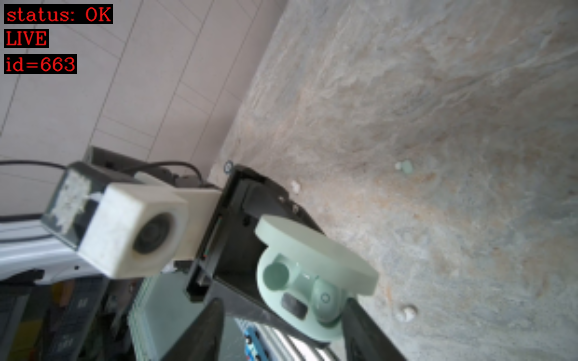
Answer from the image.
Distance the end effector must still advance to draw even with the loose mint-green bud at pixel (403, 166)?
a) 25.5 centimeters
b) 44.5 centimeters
a) 25.5 centimeters
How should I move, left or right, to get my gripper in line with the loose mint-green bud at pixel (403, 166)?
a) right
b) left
a) right
